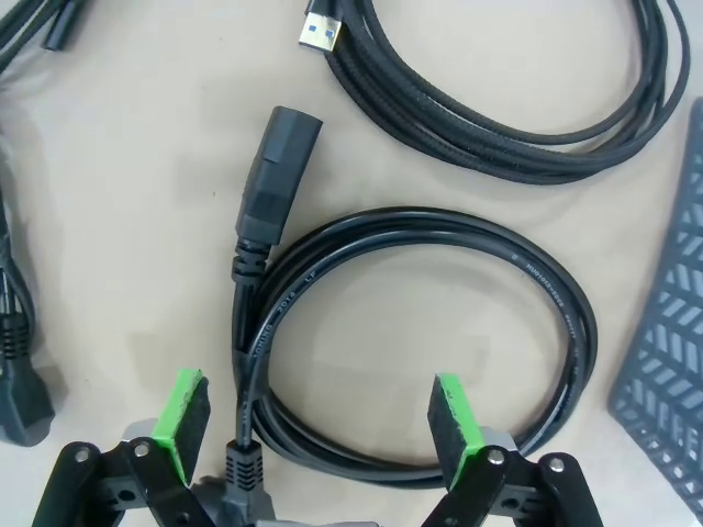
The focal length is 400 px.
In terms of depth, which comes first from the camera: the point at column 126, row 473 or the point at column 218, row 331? point at column 126, row 473
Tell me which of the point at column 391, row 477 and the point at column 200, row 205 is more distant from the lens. point at column 391, row 477
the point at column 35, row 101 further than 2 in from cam yes
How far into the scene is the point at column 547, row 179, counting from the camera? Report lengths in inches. 6
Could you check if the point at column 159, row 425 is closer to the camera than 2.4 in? no
